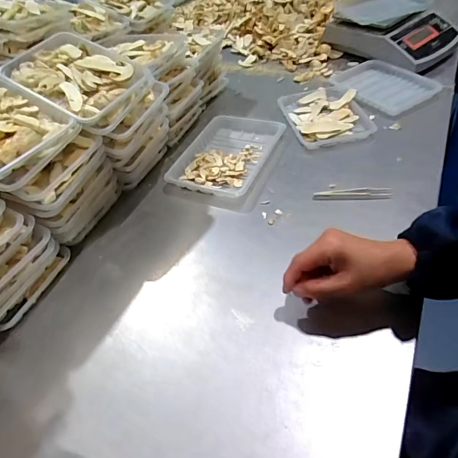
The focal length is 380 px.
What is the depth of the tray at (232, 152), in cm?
69.0
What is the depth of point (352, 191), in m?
0.581
